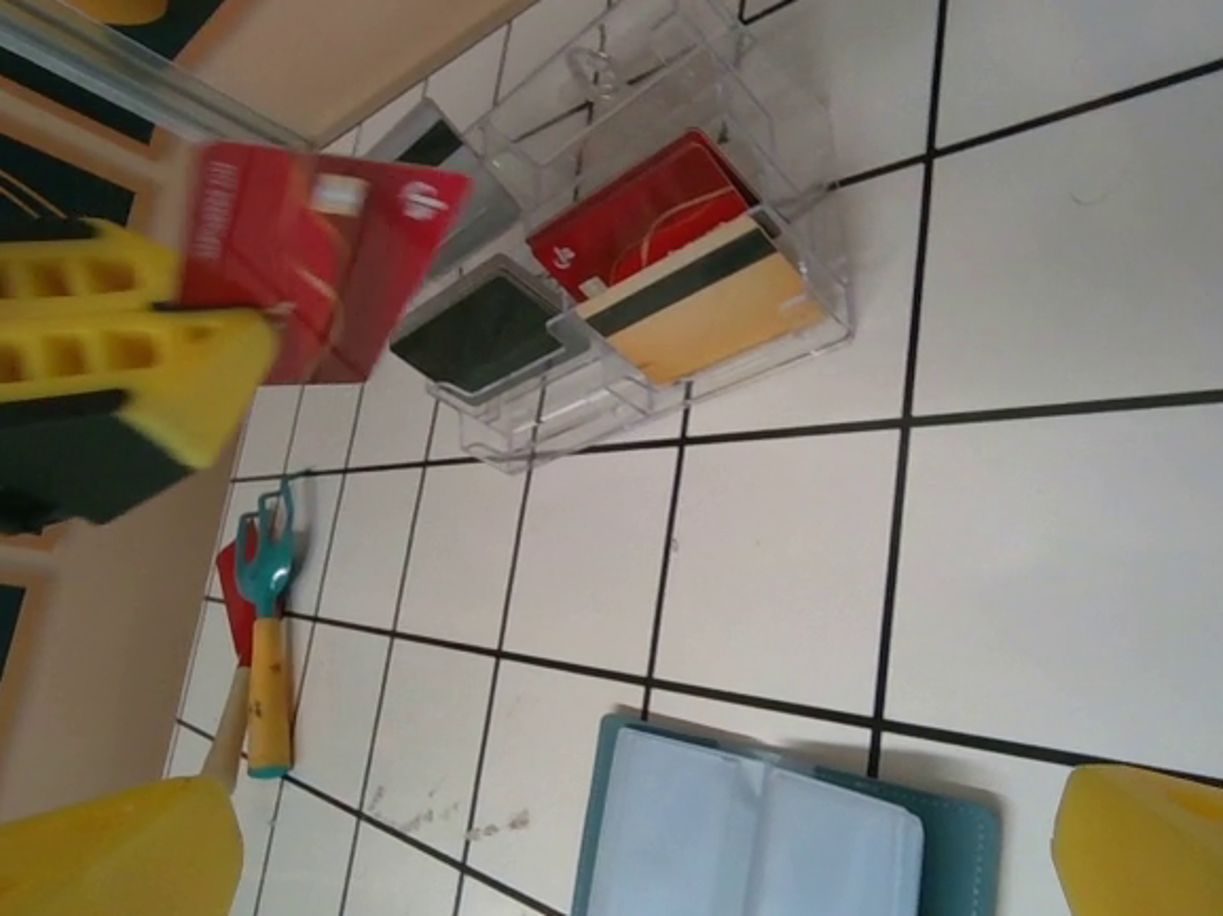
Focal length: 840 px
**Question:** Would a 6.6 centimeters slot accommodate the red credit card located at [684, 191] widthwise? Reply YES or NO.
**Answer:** YES

